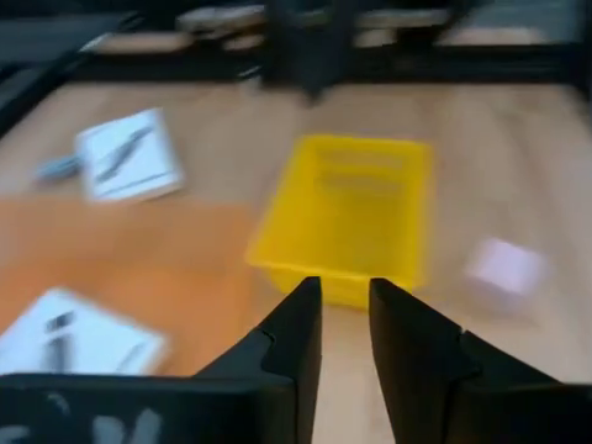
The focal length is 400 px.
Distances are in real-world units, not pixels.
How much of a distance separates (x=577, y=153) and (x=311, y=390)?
1.477 ft

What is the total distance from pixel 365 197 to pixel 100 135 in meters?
0.30

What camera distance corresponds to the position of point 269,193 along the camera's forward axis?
403 mm

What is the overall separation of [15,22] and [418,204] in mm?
4139

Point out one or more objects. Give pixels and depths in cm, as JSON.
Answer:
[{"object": "pink block", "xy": [503, 264], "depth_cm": 28.7}]

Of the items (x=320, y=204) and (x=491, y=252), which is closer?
(x=491, y=252)

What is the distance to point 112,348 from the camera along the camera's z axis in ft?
0.90

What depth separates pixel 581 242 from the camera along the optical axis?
33.0 centimetres

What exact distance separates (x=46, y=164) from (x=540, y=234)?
19.73 inches

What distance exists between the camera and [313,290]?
3.76 inches

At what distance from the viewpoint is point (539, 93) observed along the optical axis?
49.4 centimetres

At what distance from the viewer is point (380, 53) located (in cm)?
53.8

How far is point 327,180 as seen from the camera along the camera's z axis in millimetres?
384

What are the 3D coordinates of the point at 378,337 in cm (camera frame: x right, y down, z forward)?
(1.9, 2.7, 9.3)

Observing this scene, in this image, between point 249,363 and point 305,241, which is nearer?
point 249,363

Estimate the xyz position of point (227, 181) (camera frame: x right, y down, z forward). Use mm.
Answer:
(-72, -42, 420)

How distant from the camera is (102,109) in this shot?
547mm

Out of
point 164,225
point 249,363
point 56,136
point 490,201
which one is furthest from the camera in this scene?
point 56,136
